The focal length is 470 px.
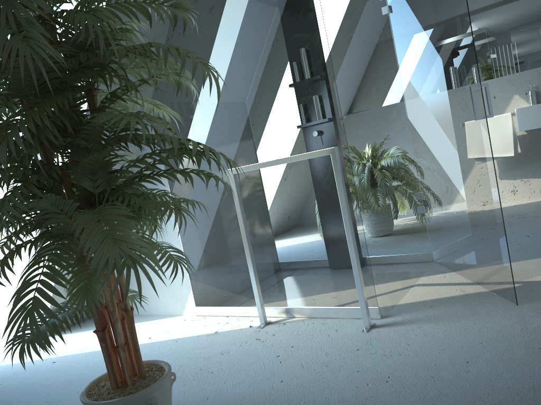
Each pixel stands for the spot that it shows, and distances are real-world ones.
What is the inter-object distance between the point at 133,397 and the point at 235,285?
1395mm

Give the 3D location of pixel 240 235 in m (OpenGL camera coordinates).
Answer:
(-0.17, -0.19, -2.66)

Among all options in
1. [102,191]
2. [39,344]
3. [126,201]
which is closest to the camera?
[39,344]

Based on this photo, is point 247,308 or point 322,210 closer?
point 322,210

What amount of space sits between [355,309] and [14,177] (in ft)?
5.41

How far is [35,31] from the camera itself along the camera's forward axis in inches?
41.6

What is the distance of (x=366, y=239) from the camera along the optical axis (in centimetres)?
334

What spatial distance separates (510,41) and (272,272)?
11.7 feet

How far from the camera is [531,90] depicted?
14.2 ft

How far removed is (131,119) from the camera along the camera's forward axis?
1100 mm

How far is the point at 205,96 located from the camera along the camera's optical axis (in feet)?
8.60

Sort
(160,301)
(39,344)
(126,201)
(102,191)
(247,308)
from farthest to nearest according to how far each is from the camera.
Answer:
(160,301), (247,308), (102,191), (126,201), (39,344)

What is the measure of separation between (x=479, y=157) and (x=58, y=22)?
181 cm

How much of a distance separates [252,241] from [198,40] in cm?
115

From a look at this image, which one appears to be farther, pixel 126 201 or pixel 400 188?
pixel 400 188

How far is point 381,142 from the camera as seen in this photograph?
3154 millimetres

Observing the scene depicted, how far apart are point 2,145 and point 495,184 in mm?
1894

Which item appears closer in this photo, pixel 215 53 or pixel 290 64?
pixel 290 64

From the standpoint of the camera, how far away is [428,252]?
3.11m

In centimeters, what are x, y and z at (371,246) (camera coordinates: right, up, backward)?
(71, -31, -333)

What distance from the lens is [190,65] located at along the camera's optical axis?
2637mm

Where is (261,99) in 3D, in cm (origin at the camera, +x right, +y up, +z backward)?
(-5, 53, -243)

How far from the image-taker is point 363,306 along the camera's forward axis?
7.13 feet
